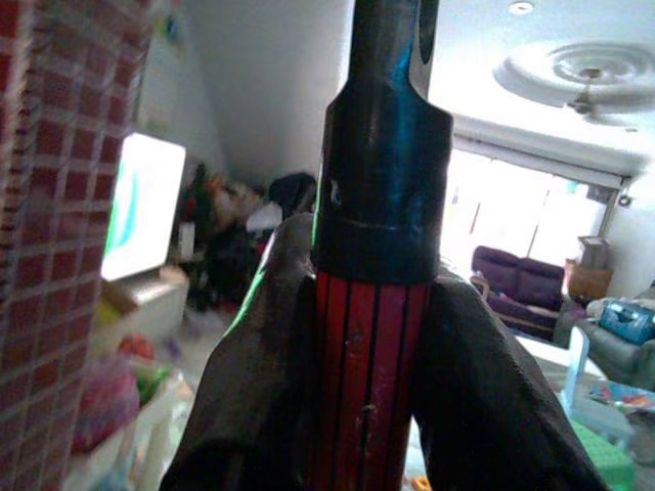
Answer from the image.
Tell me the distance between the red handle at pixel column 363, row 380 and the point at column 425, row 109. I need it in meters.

0.044

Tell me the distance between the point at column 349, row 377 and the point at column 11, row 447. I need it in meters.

0.581

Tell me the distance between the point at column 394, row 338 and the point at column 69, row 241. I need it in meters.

0.507

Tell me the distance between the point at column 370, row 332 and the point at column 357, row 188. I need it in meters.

0.023

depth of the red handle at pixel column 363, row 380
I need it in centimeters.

6.9

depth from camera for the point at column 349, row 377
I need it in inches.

2.7

